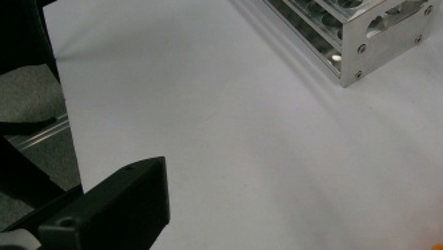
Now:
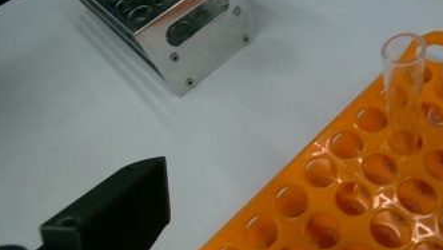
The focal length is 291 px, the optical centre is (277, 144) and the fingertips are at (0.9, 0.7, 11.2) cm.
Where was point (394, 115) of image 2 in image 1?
out of view
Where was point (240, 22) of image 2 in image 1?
[425, 21]
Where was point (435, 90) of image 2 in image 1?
out of view
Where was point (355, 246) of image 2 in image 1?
out of view
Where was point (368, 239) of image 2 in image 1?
out of view
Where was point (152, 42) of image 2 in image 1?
[356, 31]
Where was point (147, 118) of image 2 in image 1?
[309, 103]
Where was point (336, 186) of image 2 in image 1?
out of view
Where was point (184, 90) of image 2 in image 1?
[351, 81]
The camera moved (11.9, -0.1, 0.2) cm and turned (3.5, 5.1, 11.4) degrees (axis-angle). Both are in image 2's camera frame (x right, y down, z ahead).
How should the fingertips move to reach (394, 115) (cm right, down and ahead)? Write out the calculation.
In image 1: out of view, so can't triangulate
Depth by eye ≈ 13.4 cm
Right of the camera = (x - centre x) * depth / focal length = (394 - 277) * 13.4 / 291 = 5.4 cm
Down from the camera = (y - centre y) * depth / focal length = (115 - 144) * 13.4 / 291 = -1.3 cm
Offset = (right, down, depth) - fingertips = (5.4, -1.3, 13.4) - (0.9, 0.7, 11.2) = (4.5, -2.0, 2.2) cm
If I closed now, would that point be between the fingertips? no
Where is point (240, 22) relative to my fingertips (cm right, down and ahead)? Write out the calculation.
In image 1: (425, 21)
Lens distortion: small
Without the rotation = (425, 21) rotated by (-3.5, -5.1, -11.4) degrees = (367, 23)
Parallax in x = 367 - 240 = 127 px
Pixels from centre = 367 - 277 = 90 px
Depth = (focal length * move right - pixels from centre * move ahead) / parallax = (291 * 11.9 - 90 * 0.2) / 127 = (3462.9 - 18) / 127 = 3444.9 / 127 = 27.1 cm
Right of the camera = (x - centre x) * depth / focal length = (240 - 277) * 27.1 / 291 = -3.4 cm
Down from the camera = (y - centre y) * depth / focal length = (22 - 144) * 27.1 / 291 = -11.4 cm
Offset = (right, down, depth) - fingertips = (-3.4, -11.4, 27.1) - (0.9, 0.7, 11.2) = (-4.3, -12.1, 15.9) cm
If I closed now, would that point be between the fingertips? no
